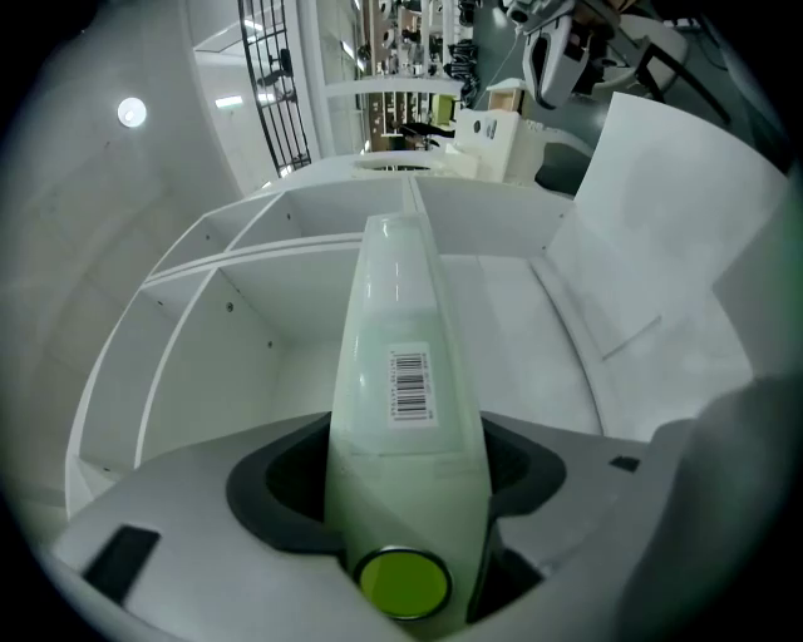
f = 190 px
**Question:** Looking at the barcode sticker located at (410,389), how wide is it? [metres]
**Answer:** 0.022 metres

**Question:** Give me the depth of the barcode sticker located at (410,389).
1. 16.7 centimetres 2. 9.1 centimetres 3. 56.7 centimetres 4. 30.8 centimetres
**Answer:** 2

